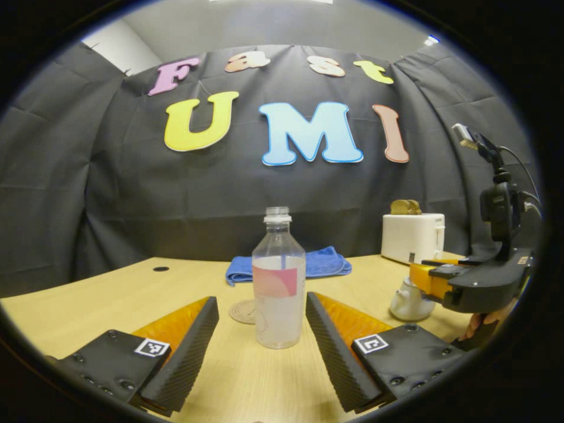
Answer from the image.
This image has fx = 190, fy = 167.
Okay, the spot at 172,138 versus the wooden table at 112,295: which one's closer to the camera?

wooden table at 112,295

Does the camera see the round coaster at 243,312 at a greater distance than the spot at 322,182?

no

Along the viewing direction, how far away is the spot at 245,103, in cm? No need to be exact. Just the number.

64

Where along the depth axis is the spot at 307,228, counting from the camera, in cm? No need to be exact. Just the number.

67

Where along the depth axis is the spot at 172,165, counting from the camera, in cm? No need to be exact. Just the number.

62

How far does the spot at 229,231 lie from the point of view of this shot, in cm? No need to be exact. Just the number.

65

